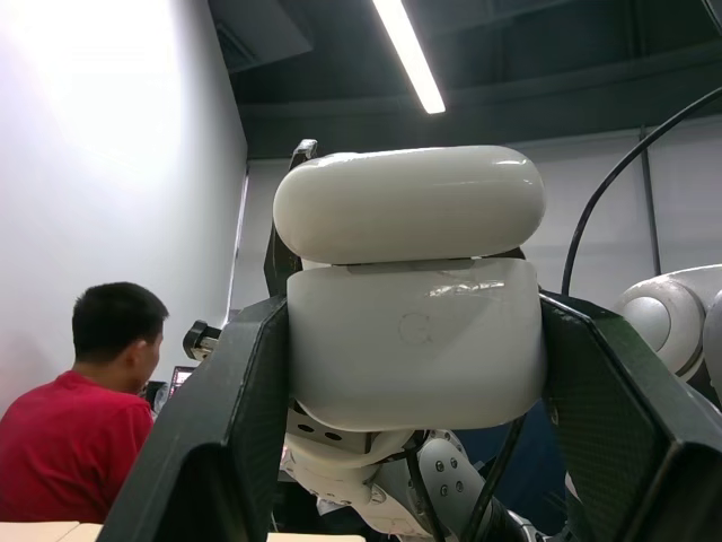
What's the distance to the point at (511, 365) from the camera position? I need it in m. Number only. -> 0.084
Tell which is farther away: the point at (396, 521) or the point at (116, 394). -> point at (116, 394)
How far away from the viewer does the point at (260, 312) sit? I need it in m. Number only. -> 0.091
Depth-wise, the point at (86, 422) or the point at (449, 272): which comes first? -> point at (449, 272)
Estimate depth: the point at (482, 399). I need it in m. Number only. -> 0.083
Could you work out the distance between the point at (482, 399) and the point at (449, 272)? I need it in m. Number only. -> 0.025
